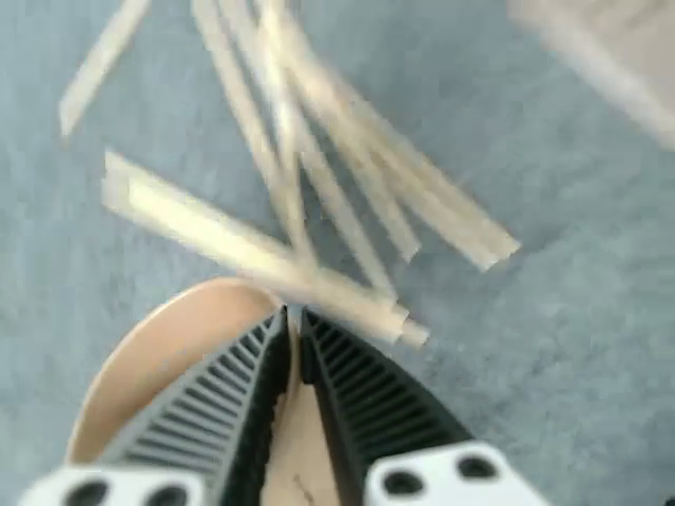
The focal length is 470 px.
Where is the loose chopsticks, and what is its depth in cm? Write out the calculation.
Pixel: (242, 248)
Edges: (104, 176), (422, 344)
Span in pixels = √((422 − 104)² + (344 − 176)²) = 360 px
Actual span ≈ 21.1 cm
Distance from the camera = focal length × actual span / span in pixels = 470 × 21.1 / 360 = 27.5 cm
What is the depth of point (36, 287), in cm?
28.3
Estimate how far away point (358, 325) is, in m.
0.279
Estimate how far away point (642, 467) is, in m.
0.274
